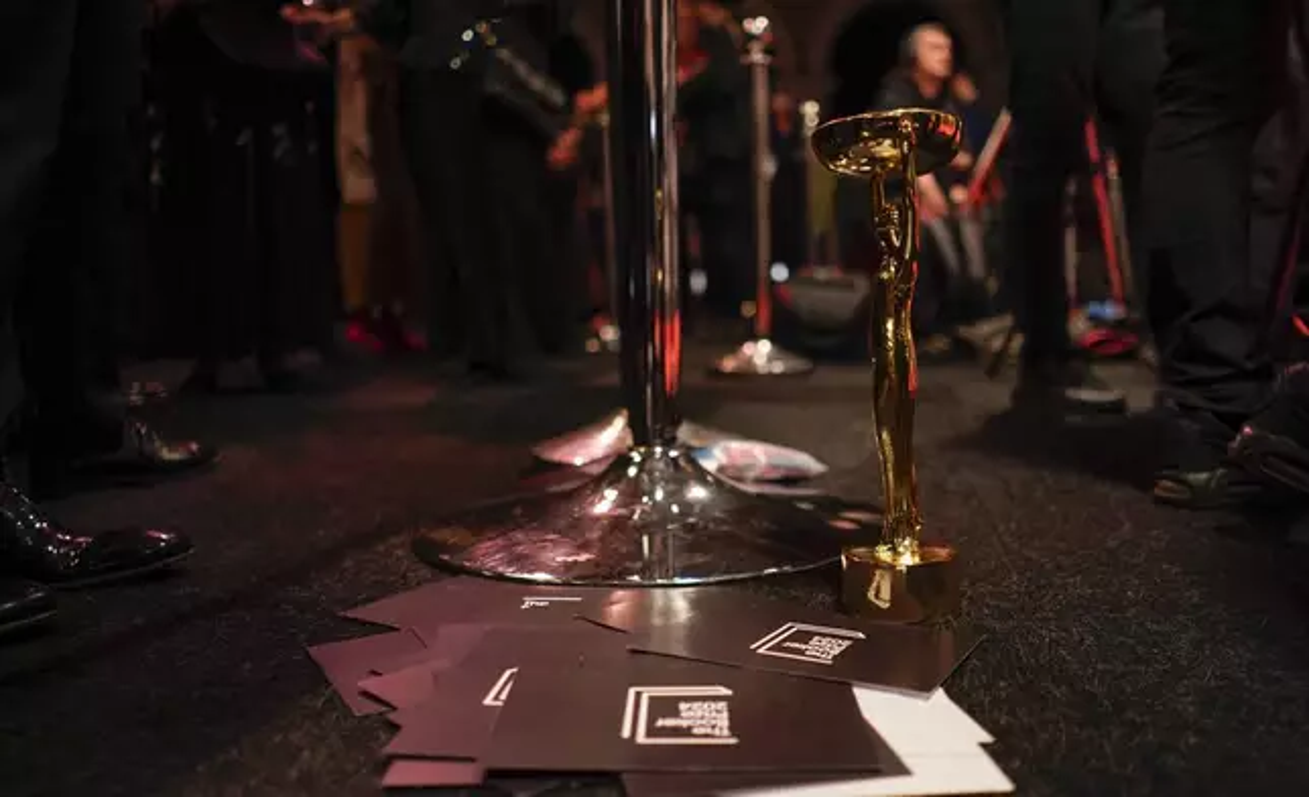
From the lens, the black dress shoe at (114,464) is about 1.68 m away.
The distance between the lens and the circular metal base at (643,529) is 1.35 m.
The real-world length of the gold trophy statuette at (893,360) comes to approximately 0.33 m.
